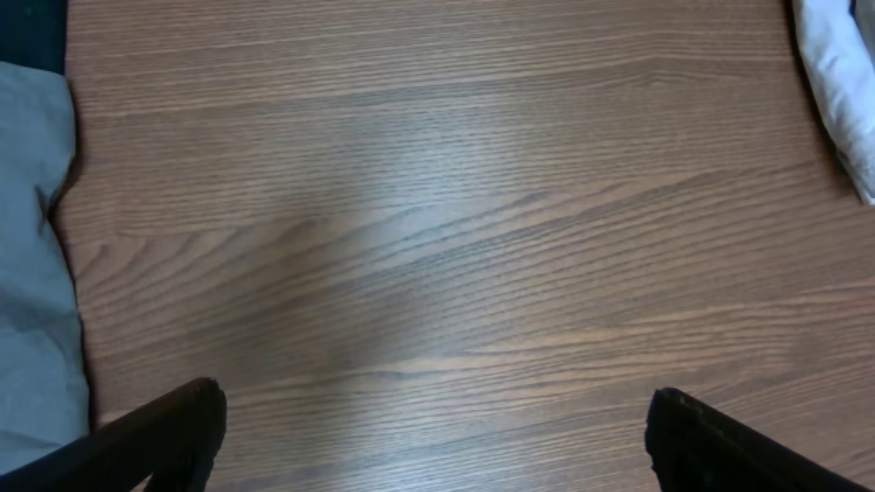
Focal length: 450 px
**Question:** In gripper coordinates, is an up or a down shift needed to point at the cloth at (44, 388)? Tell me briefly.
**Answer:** Shift down.

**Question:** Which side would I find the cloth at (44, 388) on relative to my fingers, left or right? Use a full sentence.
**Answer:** Relative to my fingers, the cloth at (44, 388) is on my left.

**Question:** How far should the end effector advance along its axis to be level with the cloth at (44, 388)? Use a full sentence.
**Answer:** Only counting the approach direction, the cloth at (44, 388) is forward of the fingertip plane by 5.8 inches.

